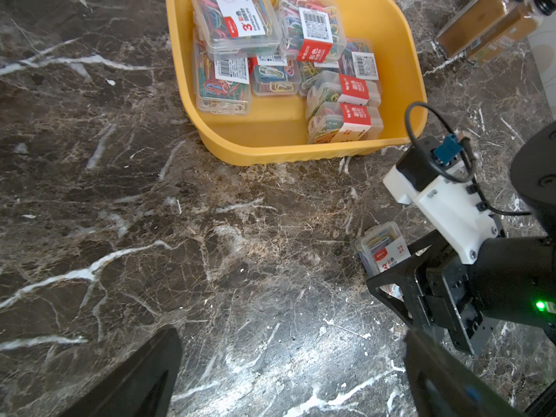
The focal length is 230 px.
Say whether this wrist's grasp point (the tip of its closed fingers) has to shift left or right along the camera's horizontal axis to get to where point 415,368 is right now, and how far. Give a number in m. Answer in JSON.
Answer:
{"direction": "right", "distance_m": 0.046}

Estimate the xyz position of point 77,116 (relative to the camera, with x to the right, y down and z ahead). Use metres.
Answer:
(-0.167, -0.072, 0.205)

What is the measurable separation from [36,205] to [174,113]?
125 millimetres

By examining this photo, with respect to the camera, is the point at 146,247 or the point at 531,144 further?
the point at 146,247

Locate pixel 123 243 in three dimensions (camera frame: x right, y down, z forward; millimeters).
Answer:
(-128, 27, 202)

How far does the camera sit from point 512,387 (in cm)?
31.3

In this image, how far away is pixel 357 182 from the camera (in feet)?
0.920

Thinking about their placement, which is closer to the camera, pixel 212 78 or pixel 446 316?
pixel 446 316

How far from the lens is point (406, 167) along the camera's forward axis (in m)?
0.179

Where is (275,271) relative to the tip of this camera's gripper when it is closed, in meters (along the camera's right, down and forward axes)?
(-0.007, 0.009, 0.141)

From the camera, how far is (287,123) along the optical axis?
0.847ft

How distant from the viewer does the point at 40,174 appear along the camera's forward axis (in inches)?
7.57

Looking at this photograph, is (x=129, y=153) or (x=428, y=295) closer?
(x=428, y=295)

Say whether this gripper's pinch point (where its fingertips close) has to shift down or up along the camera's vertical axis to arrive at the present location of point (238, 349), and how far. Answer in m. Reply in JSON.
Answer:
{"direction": "down", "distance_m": 0.070}

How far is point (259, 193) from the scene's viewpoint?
0.242 m

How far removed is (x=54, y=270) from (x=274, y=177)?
0.192 m

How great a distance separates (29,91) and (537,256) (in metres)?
0.381

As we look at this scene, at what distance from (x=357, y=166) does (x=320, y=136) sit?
0.077 m

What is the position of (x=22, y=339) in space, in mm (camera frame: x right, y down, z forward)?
(-181, 87, 176)

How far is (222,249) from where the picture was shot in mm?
224

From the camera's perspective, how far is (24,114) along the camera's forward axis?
19.5cm

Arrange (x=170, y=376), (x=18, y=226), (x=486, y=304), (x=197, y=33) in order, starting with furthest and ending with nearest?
(x=197, y=33) > (x=18, y=226) > (x=486, y=304) > (x=170, y=376)

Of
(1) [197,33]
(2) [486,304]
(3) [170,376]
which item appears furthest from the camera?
(1) [197,33]

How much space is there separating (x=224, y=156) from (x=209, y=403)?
200 mm

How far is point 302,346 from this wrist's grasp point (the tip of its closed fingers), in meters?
0.161

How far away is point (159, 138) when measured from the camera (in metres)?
0.221

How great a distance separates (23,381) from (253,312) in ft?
0.539
